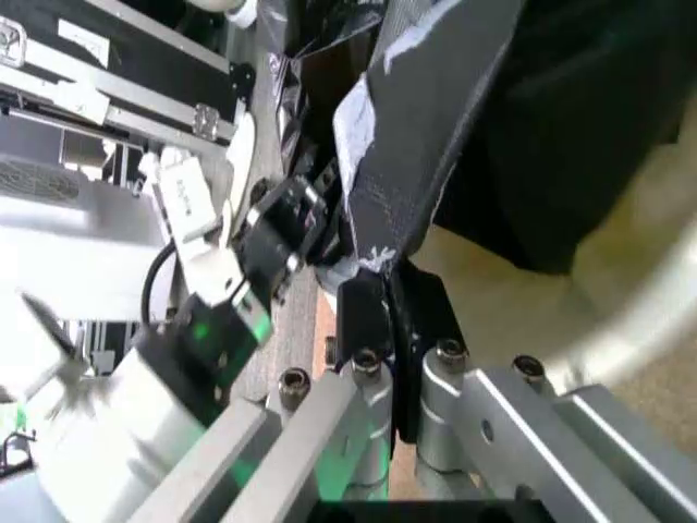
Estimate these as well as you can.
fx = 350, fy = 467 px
Q1. Which of these is closer to the viewer: pixel (x=138, y=175) or pixel (x=174, y=55)?
A1. Pretty sure it's pixel (x=174, y=55).

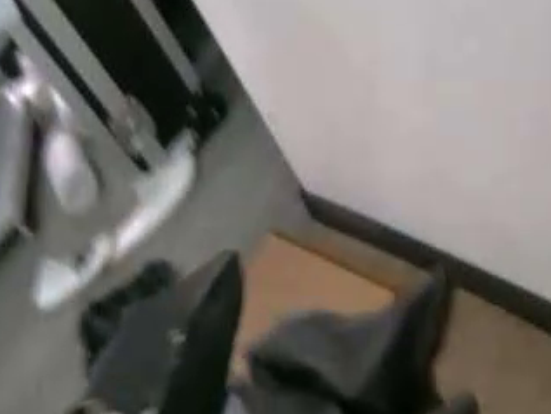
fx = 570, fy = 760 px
Q2. Which of these is closer to the viewer: pixel (x=543, y=392) or pixel (x=35, y=207)?
A2. Pretty sure it's pixel (x=543, y=392).

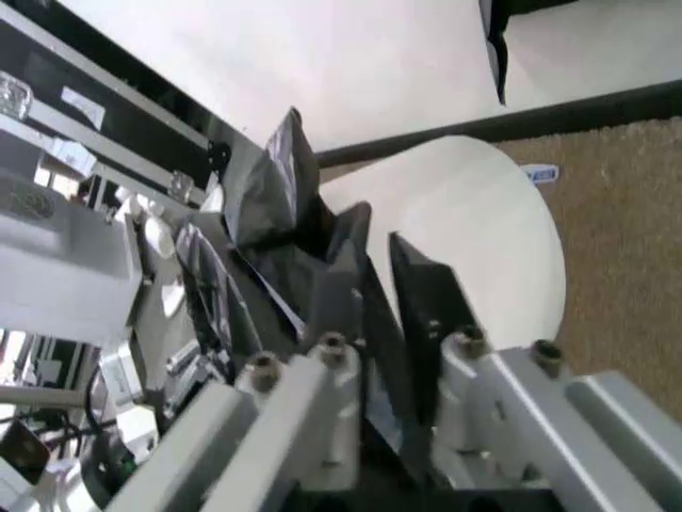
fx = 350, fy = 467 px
Q3. Which of these is closer to the viewer: pixel (x=67, y=285) or pixel (x=668, y=165)?
A3. Pretty sure it's pixel (x=668, y=165).

